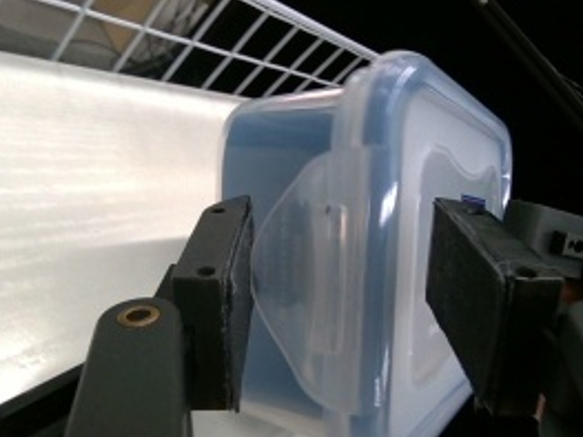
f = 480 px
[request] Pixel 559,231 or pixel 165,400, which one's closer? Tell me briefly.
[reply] The closer one is pixel 165,400.
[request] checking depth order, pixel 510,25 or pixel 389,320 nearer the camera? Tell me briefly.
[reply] The nearer one is pixel 389,320.
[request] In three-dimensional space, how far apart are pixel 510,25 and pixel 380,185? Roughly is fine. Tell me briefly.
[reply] Best guess: 1122 mm.
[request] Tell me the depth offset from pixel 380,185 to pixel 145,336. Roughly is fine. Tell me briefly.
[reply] Estimated -30 mm.
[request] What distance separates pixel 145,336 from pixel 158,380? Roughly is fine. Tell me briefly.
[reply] Roughly 10 mm in a straight line.
